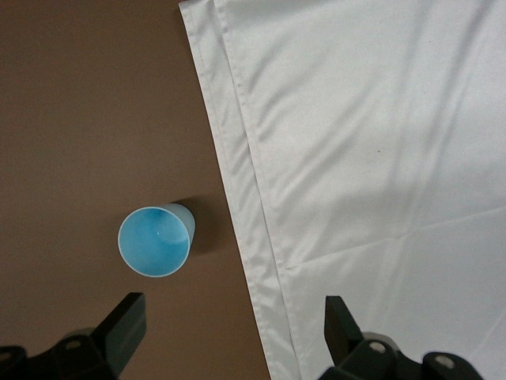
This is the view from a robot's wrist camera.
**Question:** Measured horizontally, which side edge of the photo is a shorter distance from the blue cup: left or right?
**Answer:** Left.

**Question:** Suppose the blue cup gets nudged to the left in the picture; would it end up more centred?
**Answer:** No.

